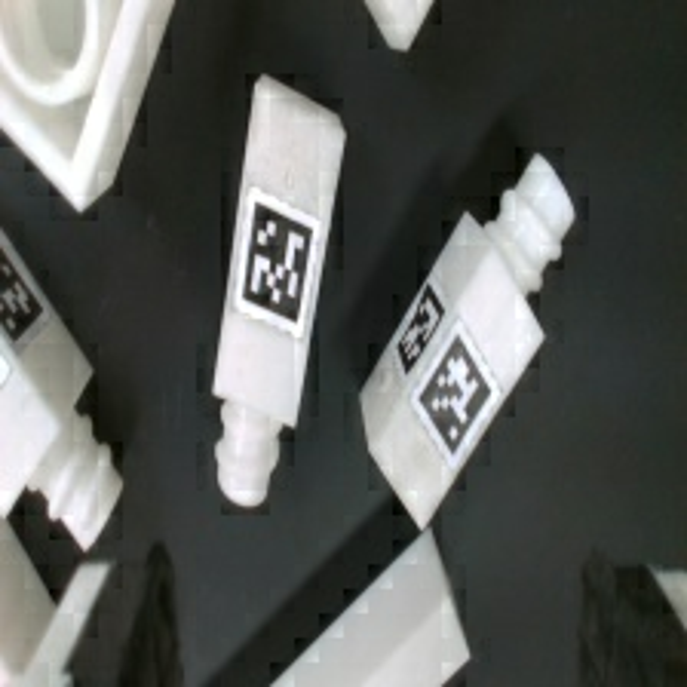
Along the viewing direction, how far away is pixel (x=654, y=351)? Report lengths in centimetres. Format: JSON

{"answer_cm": 22.1}

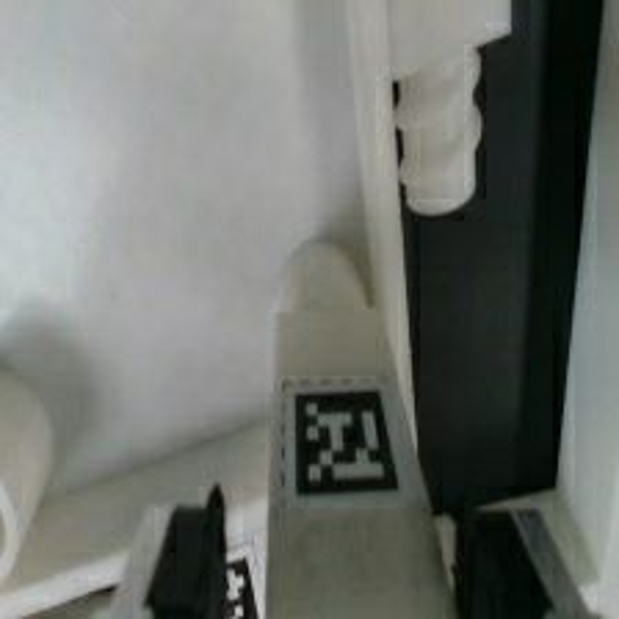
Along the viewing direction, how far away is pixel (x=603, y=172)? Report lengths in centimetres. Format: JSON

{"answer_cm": 14.4}

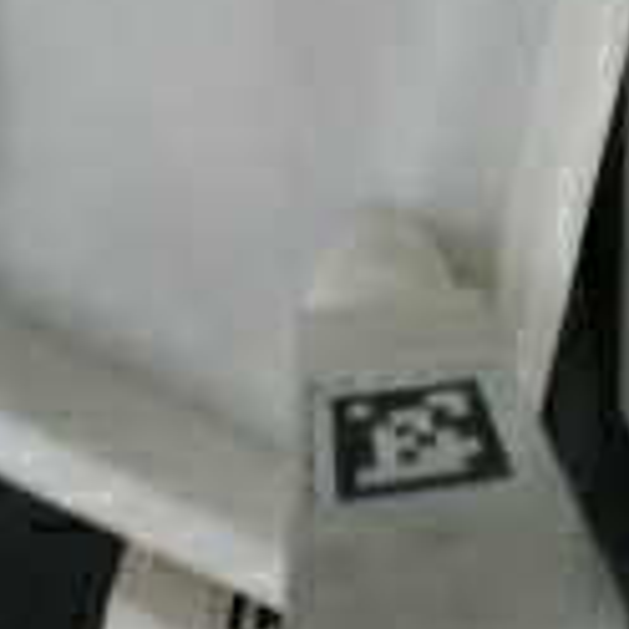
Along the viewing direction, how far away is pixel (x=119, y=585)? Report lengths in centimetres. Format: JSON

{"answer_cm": 14.6}

